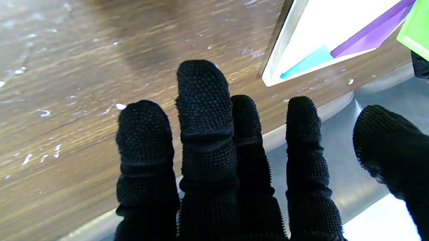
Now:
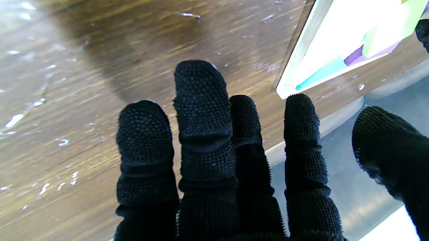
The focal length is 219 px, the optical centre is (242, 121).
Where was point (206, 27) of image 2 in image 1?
[187, 8]
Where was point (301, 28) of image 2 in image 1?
[285, 16]
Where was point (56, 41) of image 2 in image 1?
[36, 10]
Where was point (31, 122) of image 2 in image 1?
[12, 90]
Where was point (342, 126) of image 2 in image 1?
[331, 118]
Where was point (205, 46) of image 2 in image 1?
[186, 27]
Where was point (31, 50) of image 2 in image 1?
[11, 18]
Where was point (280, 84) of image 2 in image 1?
[265, 71]
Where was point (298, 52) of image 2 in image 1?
[282, 40]
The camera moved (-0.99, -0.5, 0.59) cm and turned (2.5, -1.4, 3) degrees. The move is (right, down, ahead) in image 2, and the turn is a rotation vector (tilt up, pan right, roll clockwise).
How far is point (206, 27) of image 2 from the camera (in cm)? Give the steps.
Same point in image 1: (187, 8)
Lens distortion: small
Without the rotation = (187, 8) rotated by (-2.5, 1.4, -3) degrees = (188, 23)
Shift in x = 188 - 206 = -18 px
Pixels from centre = 188 - 242 = -54 px
Depth = (focal length * move right - pixels from centre * move ahead) / shift = (219 * (-0.99) - (-54) * 0.59) / (-18) = (-216.81 - (-31.86)) / (-18) = -184.95 / (-18) = 10.3 cm
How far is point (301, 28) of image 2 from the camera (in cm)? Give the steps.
Same point in image 1: (285, 16)
Lens distortion: small
Without the rotation = (285, 16) rotated by (-2.5, 1.4, -3) degrees = (284, 25)
Shift in x = 284 - 301 = -17 px
Pixels from centre = 284 - 242 = 42 px
Depth = (focal length * move right - pixels from centre * move ahead) / shift = (219 * (-0.99) - 42 * 0.59) / (-17) = (-216.81 - 24.78) / (-17) = -241.59 / (-17) = 14.2 cm
